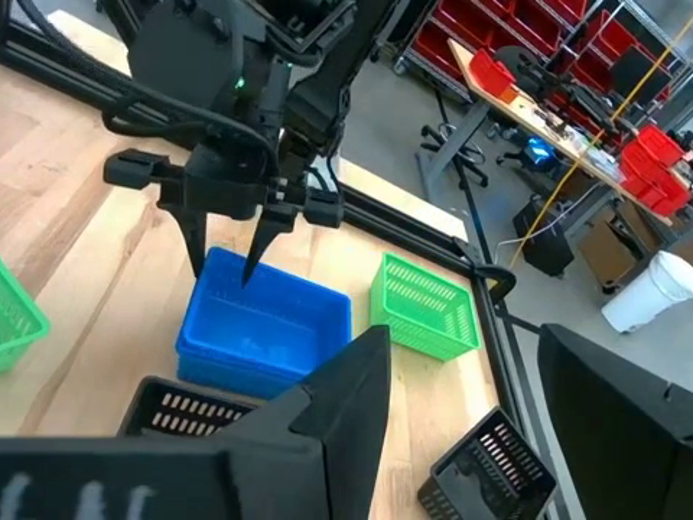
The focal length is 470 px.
**How broad is the green basket @ (425,308) (centimeters)?**
15.5

**Need depth of the black basket @ (490,483) from the camera. (in centimeters)**
52.4

**checking depth order, the green basket @ (425,308) or the blue basket @ (264,330) nearer the camera?**
blue basket

